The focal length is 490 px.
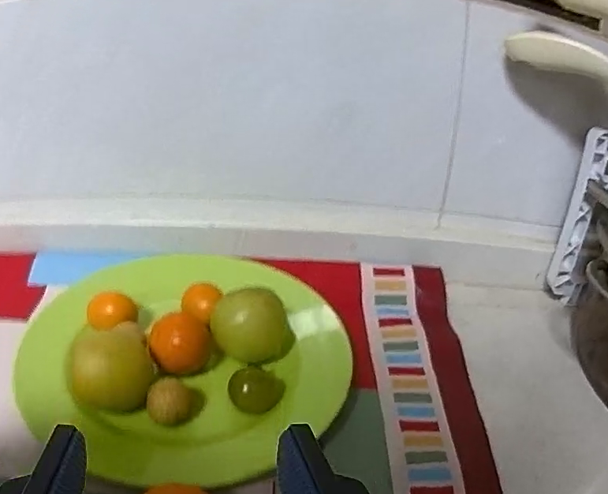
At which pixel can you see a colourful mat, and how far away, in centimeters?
[410, 394], 31.1 centimeters

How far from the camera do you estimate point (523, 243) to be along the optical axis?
42.9cm

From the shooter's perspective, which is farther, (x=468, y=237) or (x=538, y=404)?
(x=468, y=237)

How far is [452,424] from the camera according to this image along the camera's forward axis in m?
0.289

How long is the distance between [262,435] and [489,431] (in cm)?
15.2

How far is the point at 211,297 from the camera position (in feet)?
1.082

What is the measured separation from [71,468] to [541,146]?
16.90 inches

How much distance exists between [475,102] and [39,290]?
398 millimetres

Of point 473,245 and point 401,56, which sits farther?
point 473,245

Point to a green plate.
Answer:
(315, 417)

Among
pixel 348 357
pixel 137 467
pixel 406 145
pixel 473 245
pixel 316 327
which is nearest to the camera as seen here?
pixel 137 467

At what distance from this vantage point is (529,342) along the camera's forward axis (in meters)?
0.375

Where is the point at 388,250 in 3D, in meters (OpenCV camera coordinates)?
(0.074, 0.002, 0.419)

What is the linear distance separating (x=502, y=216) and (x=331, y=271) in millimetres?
174

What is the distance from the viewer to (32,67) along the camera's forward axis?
334mm

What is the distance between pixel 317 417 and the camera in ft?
0.858

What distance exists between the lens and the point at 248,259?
407 millimetres

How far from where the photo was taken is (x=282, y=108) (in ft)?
1.223

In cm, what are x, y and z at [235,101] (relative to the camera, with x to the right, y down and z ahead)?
(-4.9, -11.5, 36.7)
